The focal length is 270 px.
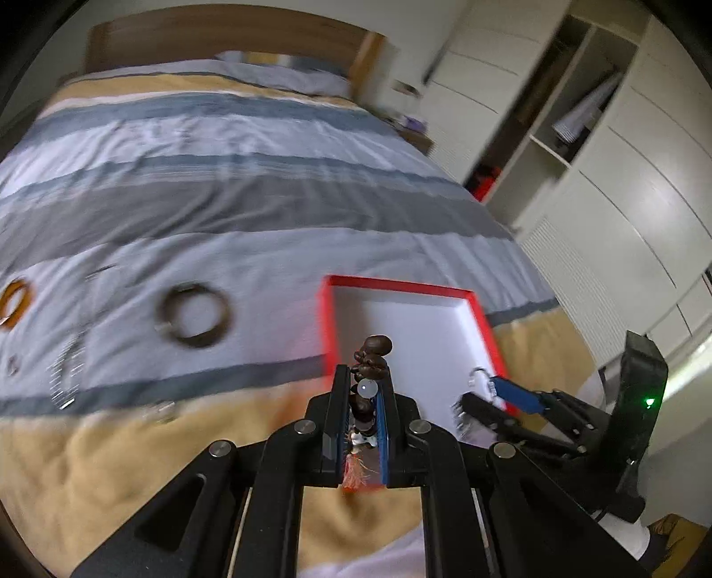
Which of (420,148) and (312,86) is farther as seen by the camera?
(420,148)

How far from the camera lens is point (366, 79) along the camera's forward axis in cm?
134.7

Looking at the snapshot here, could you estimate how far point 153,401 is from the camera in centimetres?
17.0

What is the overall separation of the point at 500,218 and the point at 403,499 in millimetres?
1808

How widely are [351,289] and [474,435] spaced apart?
0.220 meters

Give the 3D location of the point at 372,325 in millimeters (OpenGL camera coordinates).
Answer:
(13, -26, -310)

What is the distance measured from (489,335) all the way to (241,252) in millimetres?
324

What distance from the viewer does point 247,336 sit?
0.810ft

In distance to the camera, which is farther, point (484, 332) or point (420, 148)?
point (420, 148)

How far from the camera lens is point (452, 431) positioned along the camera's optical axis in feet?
0.862

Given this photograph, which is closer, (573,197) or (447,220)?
(447,220)

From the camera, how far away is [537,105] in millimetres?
974

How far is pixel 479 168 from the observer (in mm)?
1457

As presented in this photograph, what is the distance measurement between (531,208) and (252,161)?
72.19 inches

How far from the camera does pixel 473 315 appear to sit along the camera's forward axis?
0.349 metres

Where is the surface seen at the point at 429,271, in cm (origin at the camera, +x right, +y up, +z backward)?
(10.3, 4.7, -40.6)

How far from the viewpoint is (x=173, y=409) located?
0.574 ft

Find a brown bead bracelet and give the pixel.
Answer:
(372, 356)
